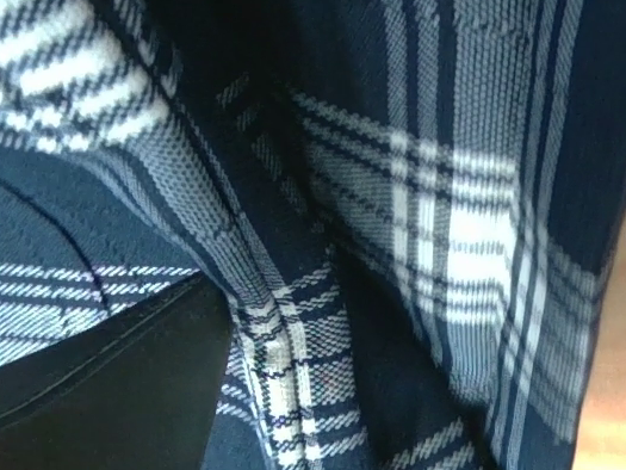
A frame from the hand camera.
Work out which of the surface at (144, 447) and the surface at (582, 387) is closer to the camera. Answer in a sentence.
=> It's the surface at (144, 447).
In terms of distance from the camera, does the surface at (298, 322) exceed the surface at (570, 202)? Return a boolean.
=> true
Report the depth value at the surface at (462, 268). Answer in inches. Answer in a sentence.
=> Its depth is about 6.1 inches.
how far is the surface at (392, 36) from the surface at (144, 447) in real life
Answer in inches. Answer in a sentence.
=> I get 3.1 inches.
